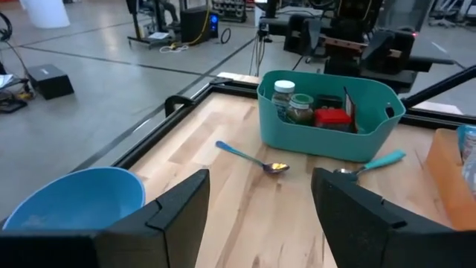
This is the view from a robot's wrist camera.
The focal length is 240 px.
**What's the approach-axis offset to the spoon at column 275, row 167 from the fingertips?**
303 mm

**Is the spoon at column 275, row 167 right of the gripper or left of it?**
right

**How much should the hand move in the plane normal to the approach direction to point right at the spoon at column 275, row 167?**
54 mm right, 151 mm down

